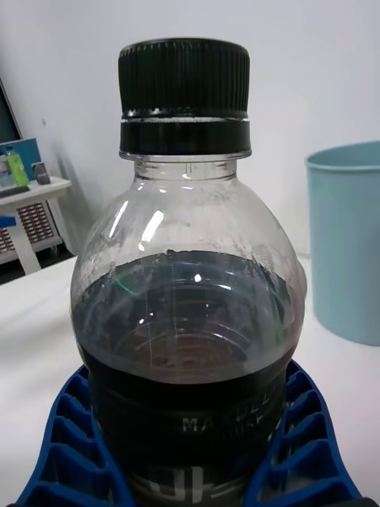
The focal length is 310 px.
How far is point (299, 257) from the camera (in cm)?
62.2
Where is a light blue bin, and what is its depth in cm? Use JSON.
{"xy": [343, 192], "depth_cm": 32.8}
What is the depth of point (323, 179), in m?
0.345
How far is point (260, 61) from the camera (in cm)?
53.9
